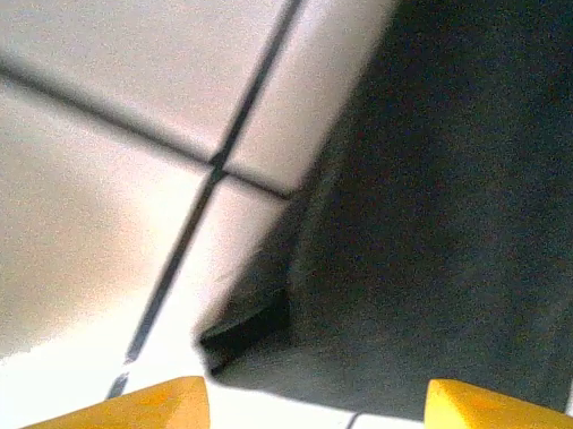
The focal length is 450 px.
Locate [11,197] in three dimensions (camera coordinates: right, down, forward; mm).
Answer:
(-54, -3, 90)

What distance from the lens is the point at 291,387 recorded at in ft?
0.475

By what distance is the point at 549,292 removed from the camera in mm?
226

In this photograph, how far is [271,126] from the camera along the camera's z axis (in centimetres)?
11.5

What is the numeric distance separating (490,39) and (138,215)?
12.1cm

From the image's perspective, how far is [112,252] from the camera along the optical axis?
0.340 feet

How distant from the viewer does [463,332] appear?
0.185m

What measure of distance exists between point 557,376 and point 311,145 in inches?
9.93

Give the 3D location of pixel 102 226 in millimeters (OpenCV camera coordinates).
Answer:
(-41, 3, 101)

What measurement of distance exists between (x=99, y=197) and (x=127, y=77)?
0.026 meters

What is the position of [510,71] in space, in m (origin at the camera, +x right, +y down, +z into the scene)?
(0.078, -0.050, 0.154)

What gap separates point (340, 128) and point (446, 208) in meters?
0.056

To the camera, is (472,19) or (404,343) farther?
(404,343)

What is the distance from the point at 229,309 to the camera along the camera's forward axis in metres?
0.126

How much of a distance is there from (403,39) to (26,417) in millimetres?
135

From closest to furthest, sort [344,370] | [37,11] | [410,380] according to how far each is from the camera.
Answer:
[37,11], [344,370], [410,380]

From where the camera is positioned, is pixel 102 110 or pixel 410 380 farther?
pixel 410 380

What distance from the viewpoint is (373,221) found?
0.139 m

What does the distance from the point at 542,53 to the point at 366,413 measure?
0.495 ft

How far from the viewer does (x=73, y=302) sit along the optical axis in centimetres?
10.3

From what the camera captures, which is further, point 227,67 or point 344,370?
point 344,370

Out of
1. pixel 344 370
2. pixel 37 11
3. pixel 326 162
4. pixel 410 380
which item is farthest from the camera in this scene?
pixel 410 380

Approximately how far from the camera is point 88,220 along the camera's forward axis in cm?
9.9
